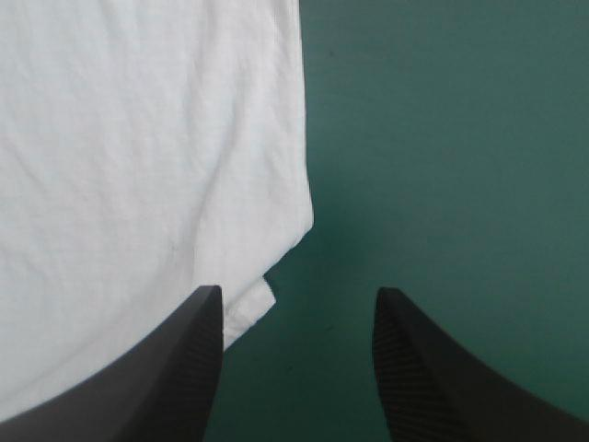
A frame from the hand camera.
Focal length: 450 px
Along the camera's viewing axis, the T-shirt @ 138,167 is 24.8 centimeters out.
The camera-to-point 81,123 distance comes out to 24.8 centimeters.
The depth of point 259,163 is 24.9 centimeters.
